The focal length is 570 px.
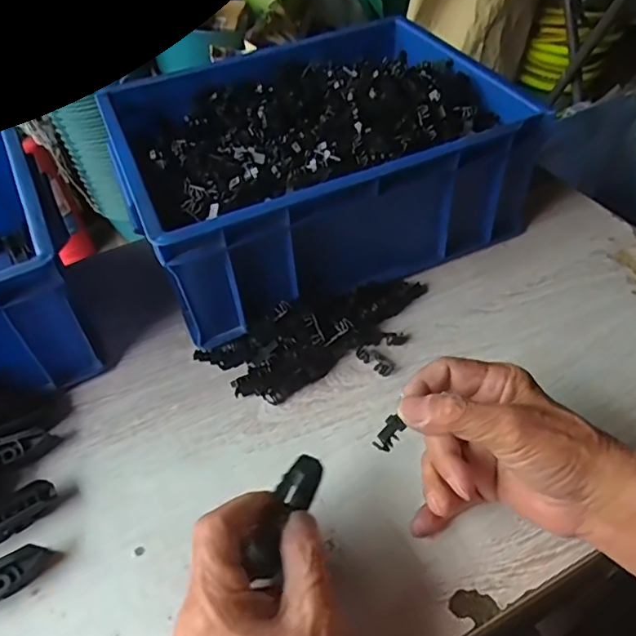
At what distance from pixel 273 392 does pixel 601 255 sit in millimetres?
327

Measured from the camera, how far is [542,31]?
5.221 feet

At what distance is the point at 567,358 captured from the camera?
448 millimetres

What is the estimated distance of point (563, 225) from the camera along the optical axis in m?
0.546

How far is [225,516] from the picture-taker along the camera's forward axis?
299mm

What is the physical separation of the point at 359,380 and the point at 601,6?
1.526 metres

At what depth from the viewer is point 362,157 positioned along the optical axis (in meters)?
0.447

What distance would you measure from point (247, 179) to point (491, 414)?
0.273 meters

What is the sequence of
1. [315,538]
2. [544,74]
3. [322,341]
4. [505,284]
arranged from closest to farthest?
[315,538] < [322,341] < [505,284] < [544,74]

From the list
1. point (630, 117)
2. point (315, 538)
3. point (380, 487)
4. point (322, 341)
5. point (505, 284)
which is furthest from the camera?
point (630, 117)

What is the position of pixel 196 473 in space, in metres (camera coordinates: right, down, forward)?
(-0.086, 0.110, 0.401)

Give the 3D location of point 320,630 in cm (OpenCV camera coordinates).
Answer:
(0.1, 14.6, 26.5)

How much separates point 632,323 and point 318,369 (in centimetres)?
26.1

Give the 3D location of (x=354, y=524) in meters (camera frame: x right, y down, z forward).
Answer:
(0.024, 0.135, 0.370)

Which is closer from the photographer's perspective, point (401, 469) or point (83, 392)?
point (401, 469)

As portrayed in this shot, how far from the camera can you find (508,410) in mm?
306

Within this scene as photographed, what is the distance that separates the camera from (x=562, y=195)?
576mm

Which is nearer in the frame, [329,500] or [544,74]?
[329,500]

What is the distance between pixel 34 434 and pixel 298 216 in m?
0.249

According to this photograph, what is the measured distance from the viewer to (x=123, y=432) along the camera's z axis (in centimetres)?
42.9

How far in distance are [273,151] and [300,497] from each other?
292mm

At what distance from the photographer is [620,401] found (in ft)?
1.361

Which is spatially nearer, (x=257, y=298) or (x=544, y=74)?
(x=257, y=298)
